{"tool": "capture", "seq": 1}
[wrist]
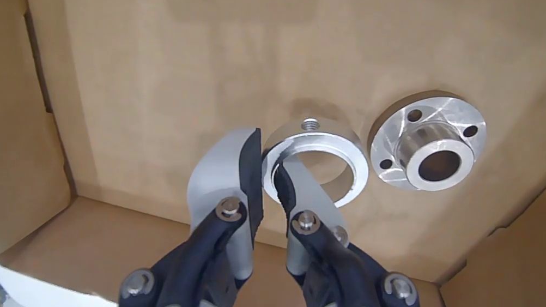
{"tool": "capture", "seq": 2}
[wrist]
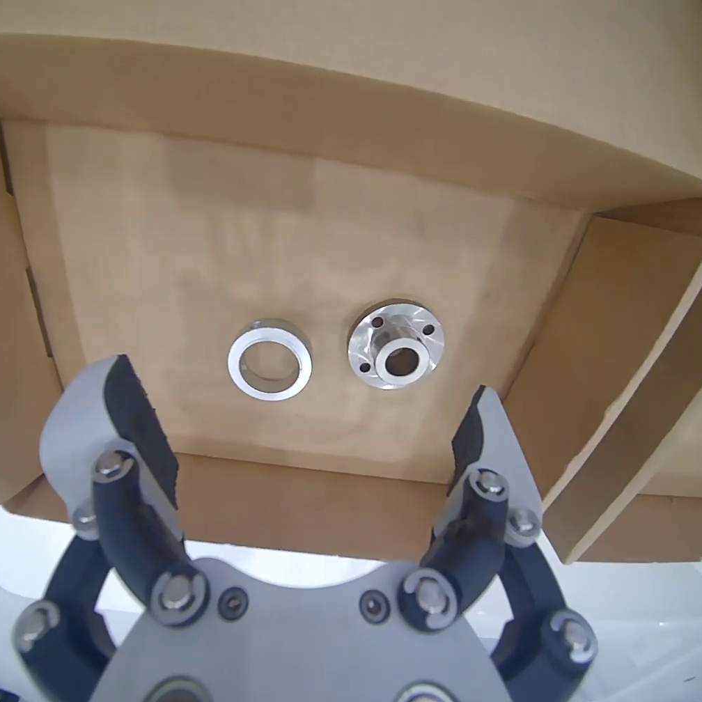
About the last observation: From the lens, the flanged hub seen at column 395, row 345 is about 177 mm away.
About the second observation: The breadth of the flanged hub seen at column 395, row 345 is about 56 mm.
